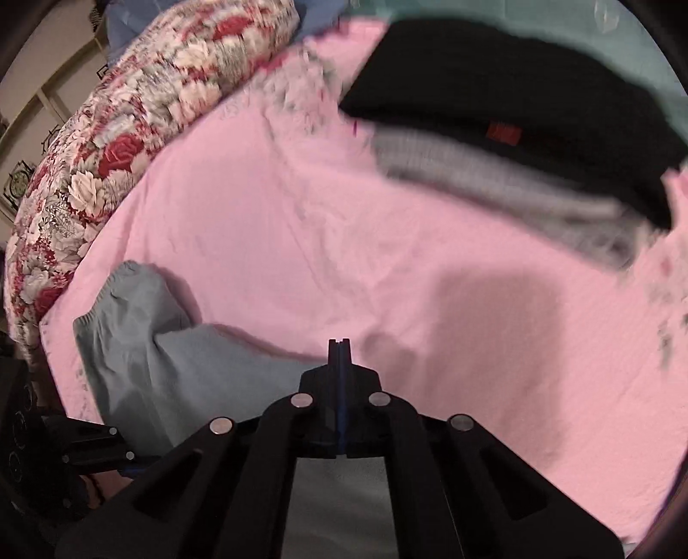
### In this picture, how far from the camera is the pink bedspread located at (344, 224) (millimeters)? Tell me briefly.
Approximately 201 mm.

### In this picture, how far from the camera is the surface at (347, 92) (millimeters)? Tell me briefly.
Approximately 152 mm.

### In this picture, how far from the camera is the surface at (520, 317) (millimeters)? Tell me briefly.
Approximately 149 mm.

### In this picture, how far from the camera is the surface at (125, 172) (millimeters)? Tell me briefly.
Approximately 272 mm.

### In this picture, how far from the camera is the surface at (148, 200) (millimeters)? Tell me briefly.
Approximately 278 mm.

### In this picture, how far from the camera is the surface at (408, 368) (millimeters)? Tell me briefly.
Approximately 153 mm.

